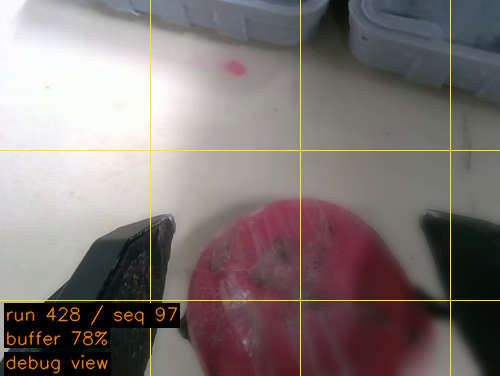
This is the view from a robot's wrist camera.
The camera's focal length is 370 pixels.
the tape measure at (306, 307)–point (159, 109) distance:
84 millimeters
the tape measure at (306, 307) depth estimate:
86 millimeters
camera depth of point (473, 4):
136 millimeters
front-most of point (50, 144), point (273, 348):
point (273, 348)
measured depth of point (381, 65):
130 millimeters
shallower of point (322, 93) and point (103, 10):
point (322, 93)
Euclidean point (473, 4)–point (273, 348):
143 millimeters
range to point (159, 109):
131 millimeters
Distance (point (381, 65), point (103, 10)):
111 millimeters
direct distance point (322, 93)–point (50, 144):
95 millimeters
